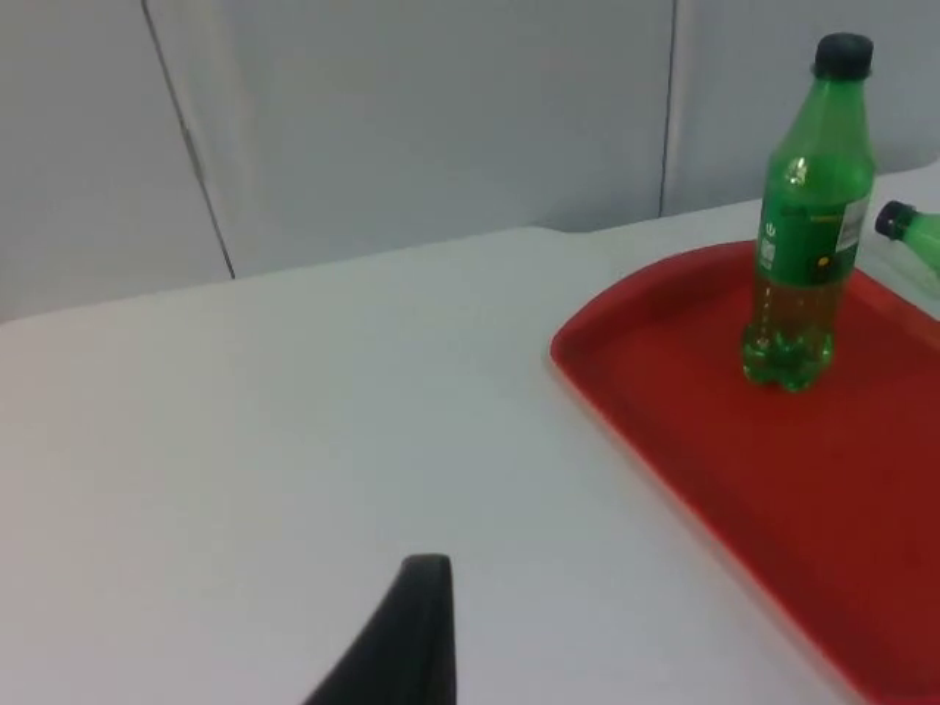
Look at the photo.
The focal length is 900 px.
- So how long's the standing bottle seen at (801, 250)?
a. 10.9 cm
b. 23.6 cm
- b
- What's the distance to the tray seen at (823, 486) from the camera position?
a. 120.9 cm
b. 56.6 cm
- b
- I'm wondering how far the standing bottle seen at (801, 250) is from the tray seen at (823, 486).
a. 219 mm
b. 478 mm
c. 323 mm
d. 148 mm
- d
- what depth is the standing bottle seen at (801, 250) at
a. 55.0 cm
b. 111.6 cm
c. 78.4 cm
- a
